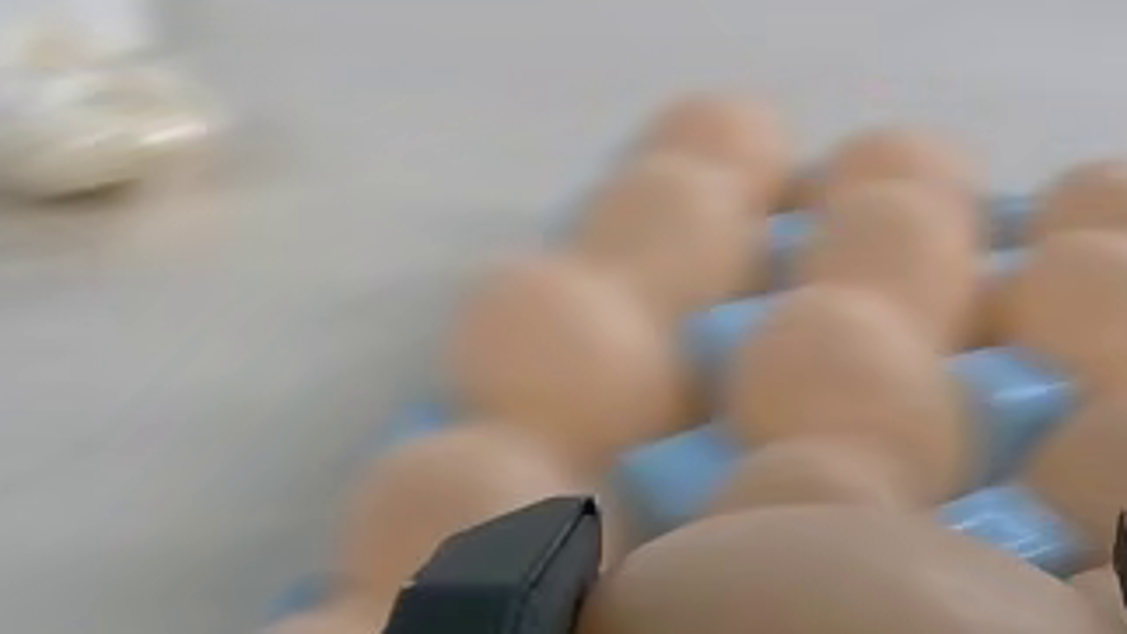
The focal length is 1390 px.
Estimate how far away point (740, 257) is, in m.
0.272
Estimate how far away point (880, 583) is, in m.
0.086
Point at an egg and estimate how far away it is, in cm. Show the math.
Location: (831, 362)
Edge pixels: (740, 347), (967, 418)
Apparent size = sqrt((967 - 740)^2 + (418 - 347)^2) = 238 px
True size ≈ 3.9 cm
Distance = focal length * true size / apparent size = 1390 * 3.9 / 238 = 22.8 cm
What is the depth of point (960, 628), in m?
0.084
